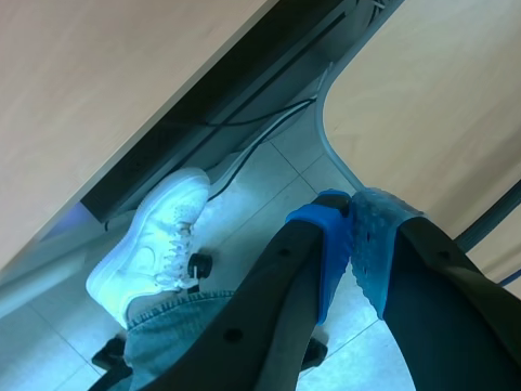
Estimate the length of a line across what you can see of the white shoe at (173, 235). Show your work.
Physical size ≈ 25.3 cm
Opposite edges: (115, 318), (209, 186)
Apparent size = √((209 - 115)² + (318 - 186)²) = 162 px
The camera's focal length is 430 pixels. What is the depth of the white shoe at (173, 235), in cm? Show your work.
Depth = focal length × physical size / apparent size = 430 × 25.3 / 162 = 67.2 cm
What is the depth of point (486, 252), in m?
0.385
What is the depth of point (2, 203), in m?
0.431
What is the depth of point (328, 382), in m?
1.301
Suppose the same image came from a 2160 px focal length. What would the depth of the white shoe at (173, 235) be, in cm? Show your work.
Depth = focal length × physical size / apparent size = 2160 × 25.3 / 162 = 337.3 cm
